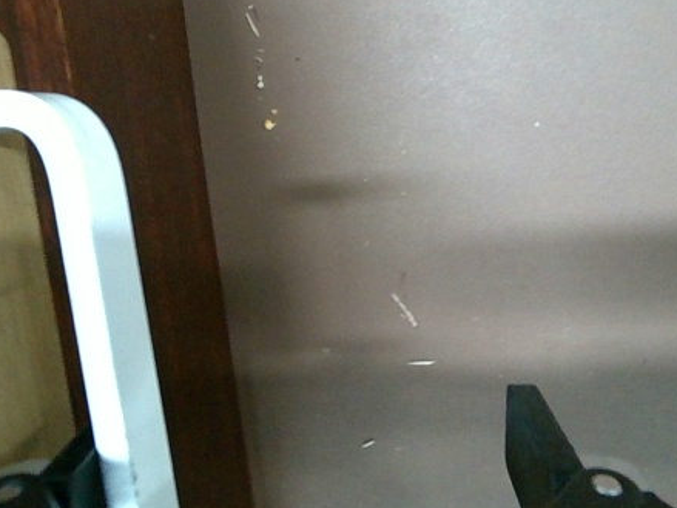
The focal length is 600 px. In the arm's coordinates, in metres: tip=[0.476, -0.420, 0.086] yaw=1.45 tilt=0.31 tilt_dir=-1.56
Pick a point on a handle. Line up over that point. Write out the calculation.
Handle: pixel (104, 308)
Where the gripper would land: (412, 291)
Gap right in the image ≈ -0.023 m
Gap up in the image ≈ 0.045 m (measured parallel to the ground, though from here the point appears below the landing spot)
Image right, in the arm's axes = (cos(yaw), sin(yaw)) = (cos(1.45), sin(1.45)) = (0.121, 0.993)
Image up, in the arm's axes = (-sin(yaw), cos(yaw)) = (-0.993, 0.121)
Move = gap right × image right + gap up × image up = -0.023 × (0.121, 0.993) + 0.045 × (-0.993, 0.121) = (-0.047, -0.017) m
Goal = tip + move = (0.476, -0.420) + (-0.047, -0.017) = (0.429, -0.437) m
Length of the move = √((-0.047)² + (-0.017)²) = 0.050 m
Lined up to begin with (within 0.02 m)? 0.050 ≥ 0.02, so no
